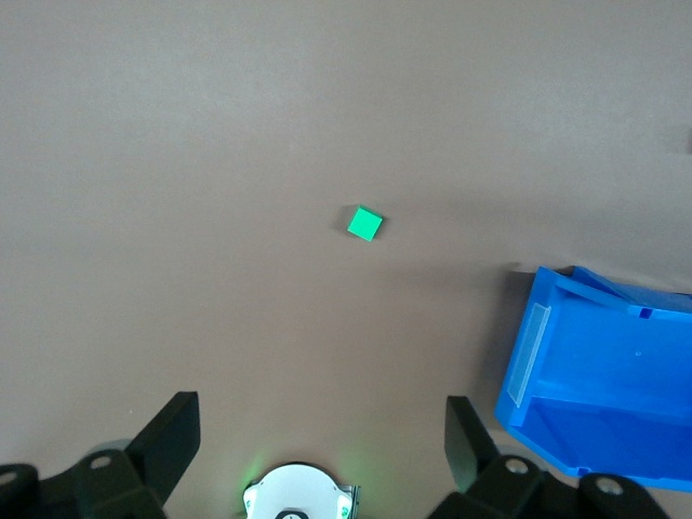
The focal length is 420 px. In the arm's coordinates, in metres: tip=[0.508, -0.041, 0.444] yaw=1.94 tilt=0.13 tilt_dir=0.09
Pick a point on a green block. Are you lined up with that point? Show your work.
Green block: pixel (366, 222)
Spot straight below the gripper: (353, 240)
Offset right in the picture ≈ 0.019 m
Offset up in the picture ≈ 0.029 m
Picture right, in the arm's axes = (cos(yaw), sin(yaw)) = (cos(1.94), sin(1.94)) = (-0.361, 0.933)
Picture up, in the arm's axes = (-sin(yaw), cos(yaw)) = (-0.933, -0.361)
Move = offset right * picture right + offset up * picture up = 0.019 * (-0.361, 0.933) + 0.029 * (-0.933, -0.361) = (-0.034, 0.007) m
Target = tip + move = (0.508, -0.041) + (-0.034, 0.007) = (0.474, -0.034) m
Distance to move = sqrt((-0.034)^2 + 0.007^2) = 0.035 m
Lined up (within 0.02 m)? 0.035 >= 0.02, so no
